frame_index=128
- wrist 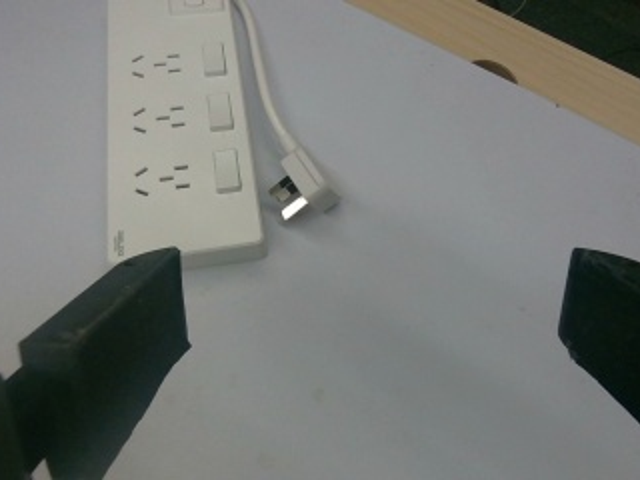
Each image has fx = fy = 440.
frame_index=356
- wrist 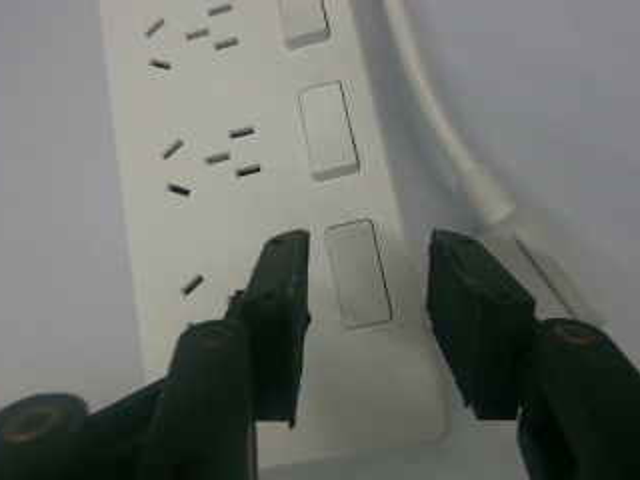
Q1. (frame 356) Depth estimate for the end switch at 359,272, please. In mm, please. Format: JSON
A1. {"estimate_mm": 124}

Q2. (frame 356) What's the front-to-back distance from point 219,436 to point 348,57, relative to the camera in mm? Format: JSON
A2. {"estimate_mm": 81}

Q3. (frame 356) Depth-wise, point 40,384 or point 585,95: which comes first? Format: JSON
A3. {"estimate": "point 585,95"}

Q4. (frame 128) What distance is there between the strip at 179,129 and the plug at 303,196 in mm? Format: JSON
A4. {"estimate_mm": 88}

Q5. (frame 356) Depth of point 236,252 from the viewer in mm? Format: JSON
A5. {"estimate_mm": 132}

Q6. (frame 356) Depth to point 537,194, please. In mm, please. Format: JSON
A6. {"estimate_mm": 140}

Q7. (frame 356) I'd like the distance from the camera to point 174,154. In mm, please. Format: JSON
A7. {"estimate_mm": 140}

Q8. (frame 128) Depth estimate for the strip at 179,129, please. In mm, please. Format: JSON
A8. {"estimate_mm": 272}

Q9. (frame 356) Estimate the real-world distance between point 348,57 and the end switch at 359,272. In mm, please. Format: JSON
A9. {"estimate_mm": 66}

